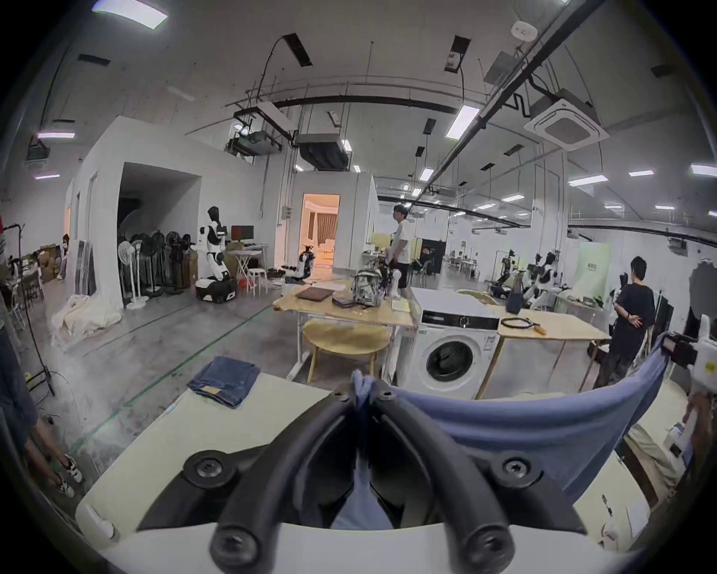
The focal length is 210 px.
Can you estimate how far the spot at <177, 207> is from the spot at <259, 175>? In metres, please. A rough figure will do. 2.53 metres
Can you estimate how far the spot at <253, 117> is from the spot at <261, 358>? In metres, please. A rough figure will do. 5.12 metres
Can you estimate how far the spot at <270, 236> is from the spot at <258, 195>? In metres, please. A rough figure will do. 1.28 metres
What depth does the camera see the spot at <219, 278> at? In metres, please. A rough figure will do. 3.09 metres
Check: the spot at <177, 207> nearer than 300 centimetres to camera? no
